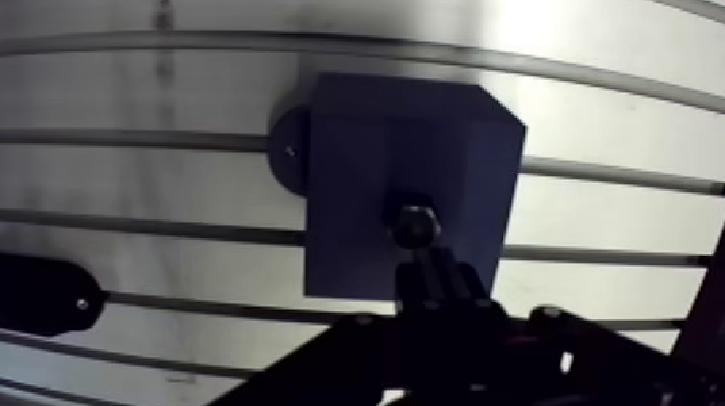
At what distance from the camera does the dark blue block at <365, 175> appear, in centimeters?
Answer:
about 17.7 centimeters
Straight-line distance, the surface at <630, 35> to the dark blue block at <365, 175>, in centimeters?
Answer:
about 15.9 centimeters
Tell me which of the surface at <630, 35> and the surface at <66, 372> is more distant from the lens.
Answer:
the surface at <66, 372>
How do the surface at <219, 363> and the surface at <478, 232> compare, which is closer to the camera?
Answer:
the surface at <478, 232>
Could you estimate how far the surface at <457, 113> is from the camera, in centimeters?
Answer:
about 17.8 centimeters
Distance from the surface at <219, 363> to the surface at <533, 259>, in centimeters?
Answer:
about 19.7 centimeters
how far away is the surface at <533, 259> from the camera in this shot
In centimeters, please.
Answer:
about 27.8 centimeters
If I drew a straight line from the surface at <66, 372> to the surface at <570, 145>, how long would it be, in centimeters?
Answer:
about 35.1 centimeters
